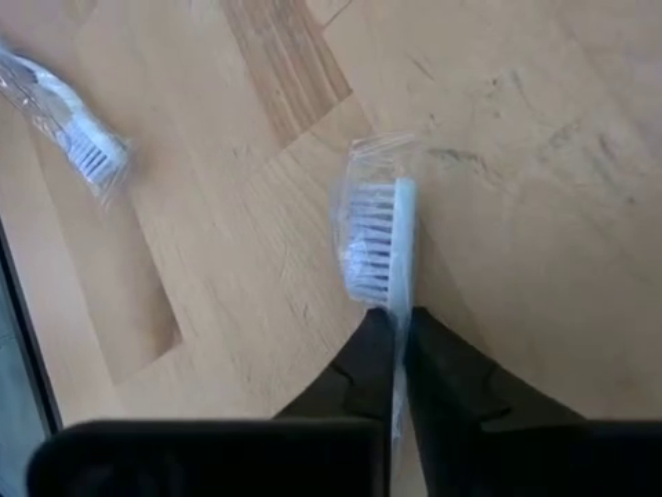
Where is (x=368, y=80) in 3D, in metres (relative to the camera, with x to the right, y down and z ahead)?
(0.010, -0.042, 0.111)

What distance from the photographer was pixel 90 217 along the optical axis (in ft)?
0.594

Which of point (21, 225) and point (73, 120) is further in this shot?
point (21, 225)

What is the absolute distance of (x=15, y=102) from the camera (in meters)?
0.203

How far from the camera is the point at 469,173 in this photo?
98 mm

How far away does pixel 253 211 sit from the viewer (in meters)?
0.134

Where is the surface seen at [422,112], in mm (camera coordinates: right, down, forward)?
(22, -32, 104)

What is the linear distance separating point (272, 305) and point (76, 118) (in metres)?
0.103

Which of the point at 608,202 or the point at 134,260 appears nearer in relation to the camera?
the point at 608,202

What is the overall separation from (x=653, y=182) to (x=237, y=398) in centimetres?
12.3

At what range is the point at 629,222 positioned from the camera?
8.2cm

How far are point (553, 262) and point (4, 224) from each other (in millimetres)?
244

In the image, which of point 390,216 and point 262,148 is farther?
point 262,148

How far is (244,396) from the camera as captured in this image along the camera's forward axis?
138 mm

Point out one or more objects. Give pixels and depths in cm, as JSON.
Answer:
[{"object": "wrapped toothbrush", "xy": [381, 247], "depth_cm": 10.5}]

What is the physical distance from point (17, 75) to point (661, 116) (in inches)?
9.01

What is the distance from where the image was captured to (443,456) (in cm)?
7.0

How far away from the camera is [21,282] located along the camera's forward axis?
0.214 m
